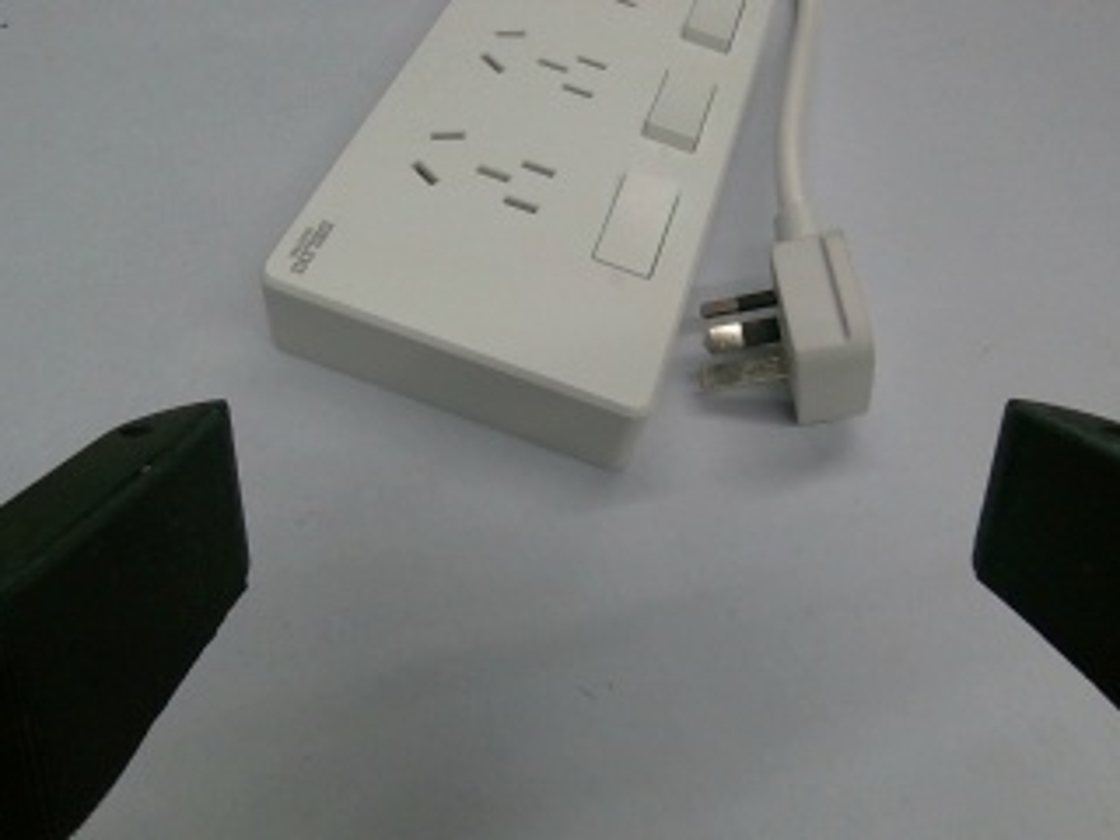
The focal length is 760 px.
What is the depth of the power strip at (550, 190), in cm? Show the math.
Physical span: about 8.3 cm
Endpoints: (361, 130), (701, 238)
Span in pixels = sqrt((701 - 361)^2 + (238 - 130)^2) = 357 px
Depth = focal length * physical span / span in pixels = 760 * 8.3 / 357 = 17.7 cm
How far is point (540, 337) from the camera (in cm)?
15.6
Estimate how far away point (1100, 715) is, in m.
0.160
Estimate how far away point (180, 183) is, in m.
0.192
